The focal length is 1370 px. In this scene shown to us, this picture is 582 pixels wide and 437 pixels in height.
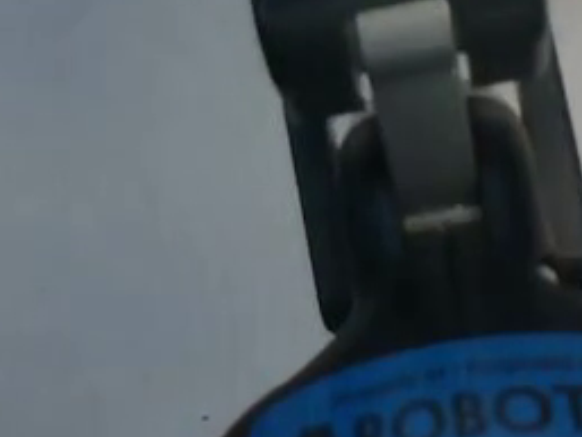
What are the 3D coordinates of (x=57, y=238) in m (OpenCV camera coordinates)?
(-0.106, 0.009, 0.625)

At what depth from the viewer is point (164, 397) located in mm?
648

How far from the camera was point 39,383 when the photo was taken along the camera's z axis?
2.169 ft

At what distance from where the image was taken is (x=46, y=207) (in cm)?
61.9

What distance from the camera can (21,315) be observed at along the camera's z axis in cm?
64.7

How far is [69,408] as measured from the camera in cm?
66.4

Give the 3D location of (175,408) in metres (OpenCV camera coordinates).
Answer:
(-0.054, 0.089, 0.649)

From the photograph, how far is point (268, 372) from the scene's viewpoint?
2.065ft

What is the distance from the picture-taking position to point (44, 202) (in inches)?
24.35

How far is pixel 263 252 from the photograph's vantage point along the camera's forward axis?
603 mm

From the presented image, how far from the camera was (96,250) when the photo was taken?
0.623 m
